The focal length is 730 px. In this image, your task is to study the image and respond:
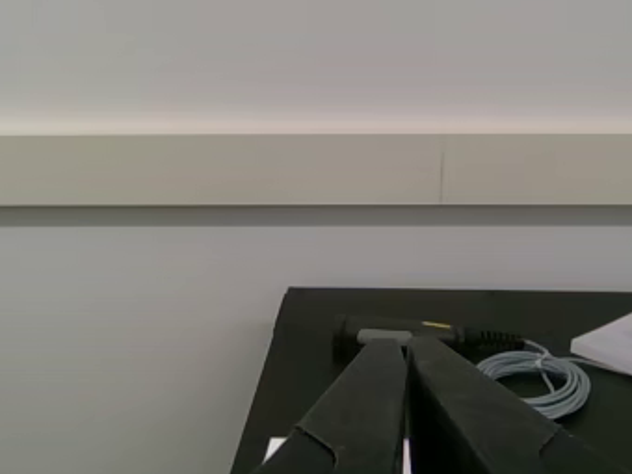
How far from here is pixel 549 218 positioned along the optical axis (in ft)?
3.703

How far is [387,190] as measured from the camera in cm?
108.5

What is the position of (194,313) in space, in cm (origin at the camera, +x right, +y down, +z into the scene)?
(-19.2, 12.1, 115.7)

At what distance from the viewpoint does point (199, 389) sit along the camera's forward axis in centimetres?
119.1

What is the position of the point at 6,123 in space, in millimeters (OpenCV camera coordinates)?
(-453, -166, 1073)

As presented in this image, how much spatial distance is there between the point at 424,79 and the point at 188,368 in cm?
58.8

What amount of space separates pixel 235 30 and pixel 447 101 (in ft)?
1.060

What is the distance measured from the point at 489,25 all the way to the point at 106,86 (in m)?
0.559

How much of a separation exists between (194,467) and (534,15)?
0.900 meters

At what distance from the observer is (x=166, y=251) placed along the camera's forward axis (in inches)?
44.48

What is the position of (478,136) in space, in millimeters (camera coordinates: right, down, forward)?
(241, -149, 1073)

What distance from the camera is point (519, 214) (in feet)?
3.690

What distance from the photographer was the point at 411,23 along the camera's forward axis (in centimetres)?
103.6

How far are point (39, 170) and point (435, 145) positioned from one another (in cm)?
58.0

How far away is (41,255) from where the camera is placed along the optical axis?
1128 millimetres

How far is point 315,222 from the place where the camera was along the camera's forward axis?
3.678 feet

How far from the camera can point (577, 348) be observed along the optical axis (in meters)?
0.970

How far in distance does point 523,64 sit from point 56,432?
3.115 feet
